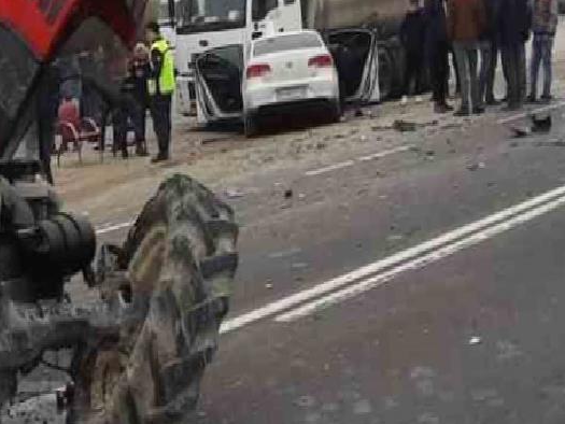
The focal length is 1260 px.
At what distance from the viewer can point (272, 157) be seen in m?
16.4

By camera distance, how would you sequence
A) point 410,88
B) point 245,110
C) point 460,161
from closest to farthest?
point 460,161, point 245,110, point 410,88

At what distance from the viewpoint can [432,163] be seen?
14.0 meters

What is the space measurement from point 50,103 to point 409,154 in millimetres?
10382

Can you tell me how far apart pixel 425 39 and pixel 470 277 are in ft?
44.7

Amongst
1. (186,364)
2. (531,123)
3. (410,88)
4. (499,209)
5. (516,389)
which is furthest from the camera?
(410,88)

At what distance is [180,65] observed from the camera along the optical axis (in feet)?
74.2

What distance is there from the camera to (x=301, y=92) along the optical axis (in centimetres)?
1951

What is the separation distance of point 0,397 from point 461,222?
5.79 m

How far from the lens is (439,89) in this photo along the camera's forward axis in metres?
20.3

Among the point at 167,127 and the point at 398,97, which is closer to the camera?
the point at 167,127

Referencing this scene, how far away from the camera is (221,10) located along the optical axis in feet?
74.2

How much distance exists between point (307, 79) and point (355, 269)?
11.1 meters

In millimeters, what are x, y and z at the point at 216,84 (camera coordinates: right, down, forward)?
(-1104, -2161, 21476)

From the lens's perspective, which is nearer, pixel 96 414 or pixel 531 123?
pixel 96 414

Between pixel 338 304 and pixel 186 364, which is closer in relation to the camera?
pixel 186 364

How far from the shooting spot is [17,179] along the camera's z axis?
194 inches

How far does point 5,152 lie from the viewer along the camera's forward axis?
461cm

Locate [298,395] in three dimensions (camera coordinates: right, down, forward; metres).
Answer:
(0.06, 0.85, 6.04)

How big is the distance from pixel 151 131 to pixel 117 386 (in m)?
19.3

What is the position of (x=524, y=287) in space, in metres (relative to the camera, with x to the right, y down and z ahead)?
(1.43, 0.44, 8.00)

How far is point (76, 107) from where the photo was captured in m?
20.4

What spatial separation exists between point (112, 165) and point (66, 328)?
46.8 ft
